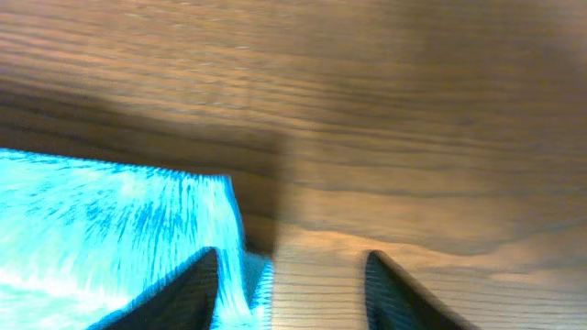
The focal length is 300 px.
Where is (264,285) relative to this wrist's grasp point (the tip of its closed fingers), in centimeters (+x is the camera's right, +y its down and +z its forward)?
(-1.6, 3.9, 8.6)

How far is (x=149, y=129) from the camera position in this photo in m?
0.183

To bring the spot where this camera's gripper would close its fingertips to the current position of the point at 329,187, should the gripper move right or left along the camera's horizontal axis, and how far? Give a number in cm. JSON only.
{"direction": "right", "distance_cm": 2.5}

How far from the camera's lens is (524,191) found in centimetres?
19.2

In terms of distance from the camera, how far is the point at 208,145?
0.184 metres

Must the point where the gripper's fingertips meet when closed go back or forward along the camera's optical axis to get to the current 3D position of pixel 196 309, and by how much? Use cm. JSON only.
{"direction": "back", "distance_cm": 2.3}

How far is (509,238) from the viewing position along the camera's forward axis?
191 millimetres

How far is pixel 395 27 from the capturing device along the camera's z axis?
19.1 cm

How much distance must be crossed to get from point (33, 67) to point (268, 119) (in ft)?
0.483

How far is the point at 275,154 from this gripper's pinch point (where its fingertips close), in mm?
100

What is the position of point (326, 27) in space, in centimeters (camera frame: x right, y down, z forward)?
(2.2, -8.7, 18.9)

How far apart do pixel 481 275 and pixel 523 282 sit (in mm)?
28

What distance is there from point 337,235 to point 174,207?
9.9 centimetres

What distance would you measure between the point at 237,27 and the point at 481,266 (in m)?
0.218

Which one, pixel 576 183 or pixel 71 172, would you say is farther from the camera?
pixel 576 183

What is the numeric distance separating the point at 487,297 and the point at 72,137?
0.917 feet

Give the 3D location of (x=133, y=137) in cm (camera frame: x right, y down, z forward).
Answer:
(-9.7, -1.6, 18.2)

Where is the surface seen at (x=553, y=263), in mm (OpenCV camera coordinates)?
(171, 65, 192)

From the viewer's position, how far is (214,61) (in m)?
0.186

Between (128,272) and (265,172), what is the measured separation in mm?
97

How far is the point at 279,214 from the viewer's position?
18.5 cm

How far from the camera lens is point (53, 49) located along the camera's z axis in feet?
0.596

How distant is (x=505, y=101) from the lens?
0.634 feet
